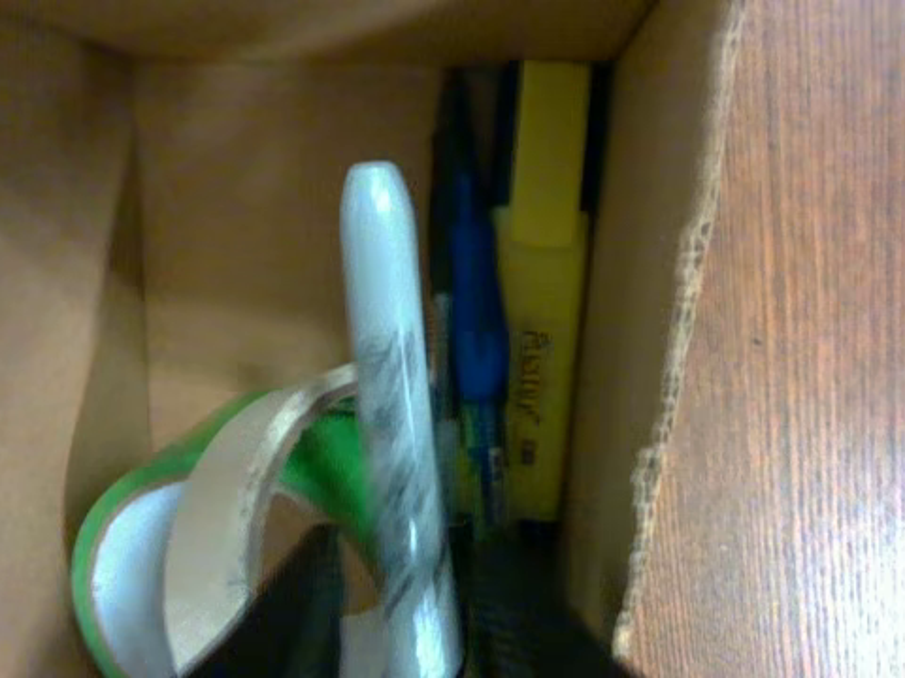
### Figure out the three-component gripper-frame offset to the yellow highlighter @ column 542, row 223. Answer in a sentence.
It's 0.028 m right, 0.035 m up and 0.066 m forward.

